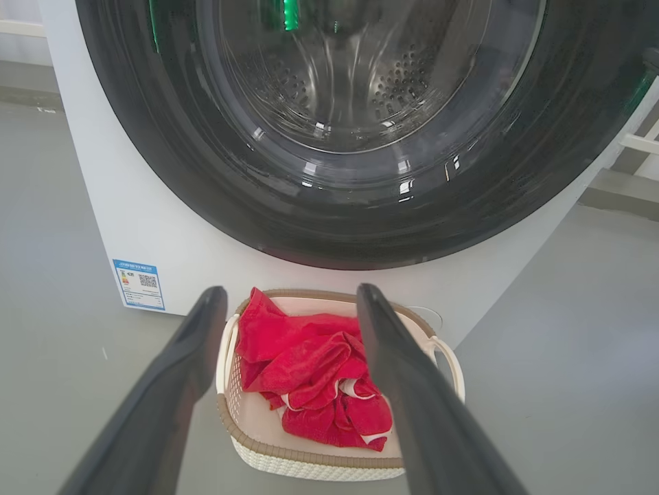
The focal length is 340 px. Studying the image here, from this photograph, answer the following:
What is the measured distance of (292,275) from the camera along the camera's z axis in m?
0.507

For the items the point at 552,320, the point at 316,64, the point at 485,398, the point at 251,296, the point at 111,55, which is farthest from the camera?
the point at 552,320

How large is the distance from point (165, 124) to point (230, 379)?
1.028 ft

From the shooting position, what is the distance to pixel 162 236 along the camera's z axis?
1.507ft

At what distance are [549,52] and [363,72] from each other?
6.51 inches

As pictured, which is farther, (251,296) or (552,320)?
(552,320)

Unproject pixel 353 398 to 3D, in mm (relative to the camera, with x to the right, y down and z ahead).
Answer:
(37, 218, 474)

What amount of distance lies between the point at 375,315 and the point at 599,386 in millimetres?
866

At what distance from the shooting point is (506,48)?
32.6cm

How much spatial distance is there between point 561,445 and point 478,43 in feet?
2.116

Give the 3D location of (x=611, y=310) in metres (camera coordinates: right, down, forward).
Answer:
(0.739, 0.166, 0.919)

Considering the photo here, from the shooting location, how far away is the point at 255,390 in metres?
0.476

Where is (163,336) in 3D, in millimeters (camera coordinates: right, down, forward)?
(-295, 161, 564)

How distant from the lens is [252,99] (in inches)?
14.60

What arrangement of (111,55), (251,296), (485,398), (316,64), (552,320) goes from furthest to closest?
(552,320) → (485,398) → (251,296) → (316,64) → (111,55)

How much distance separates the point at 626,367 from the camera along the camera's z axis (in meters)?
0.767

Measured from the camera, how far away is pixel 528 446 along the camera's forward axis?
0.569 m

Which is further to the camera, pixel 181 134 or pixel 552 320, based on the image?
pixel 552 320

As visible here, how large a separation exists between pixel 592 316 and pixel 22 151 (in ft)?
5.388

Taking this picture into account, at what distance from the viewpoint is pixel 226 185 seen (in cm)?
37.0

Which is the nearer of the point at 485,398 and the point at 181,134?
the point at 181,134

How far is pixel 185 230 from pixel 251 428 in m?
0.310

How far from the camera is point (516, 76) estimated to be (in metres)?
0.331
